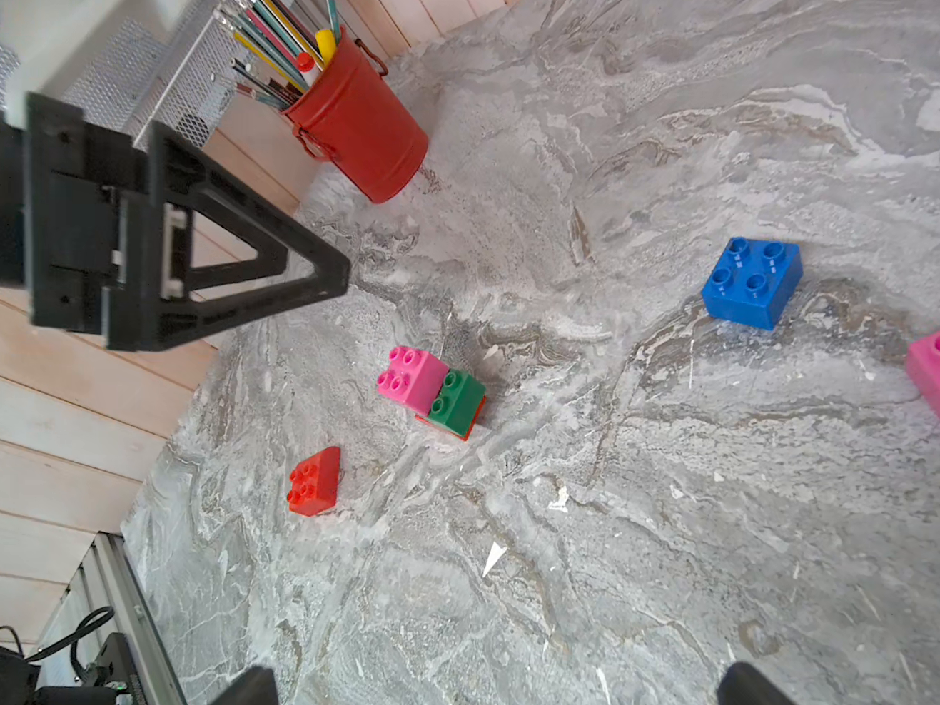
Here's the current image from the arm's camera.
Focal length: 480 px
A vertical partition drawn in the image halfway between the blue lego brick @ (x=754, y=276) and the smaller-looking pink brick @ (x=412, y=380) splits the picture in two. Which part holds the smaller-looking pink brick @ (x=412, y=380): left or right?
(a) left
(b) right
(a) left

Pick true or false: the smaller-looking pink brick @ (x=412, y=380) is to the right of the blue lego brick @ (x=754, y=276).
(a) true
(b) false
(b) false

